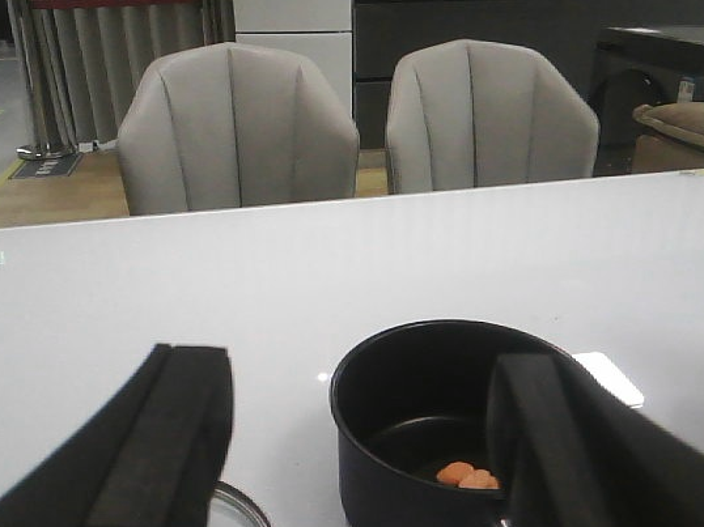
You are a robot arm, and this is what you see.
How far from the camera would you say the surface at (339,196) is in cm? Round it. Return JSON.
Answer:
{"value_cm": 134}
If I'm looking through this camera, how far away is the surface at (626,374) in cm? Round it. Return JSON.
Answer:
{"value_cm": 56}
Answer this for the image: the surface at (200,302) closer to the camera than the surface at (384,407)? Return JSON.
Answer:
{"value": false}
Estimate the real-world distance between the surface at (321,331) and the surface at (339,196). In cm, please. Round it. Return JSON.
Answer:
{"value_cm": 75}
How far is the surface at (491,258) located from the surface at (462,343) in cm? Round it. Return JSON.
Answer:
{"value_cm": 32}
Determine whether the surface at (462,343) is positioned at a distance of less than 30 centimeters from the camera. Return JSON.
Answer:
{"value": false}
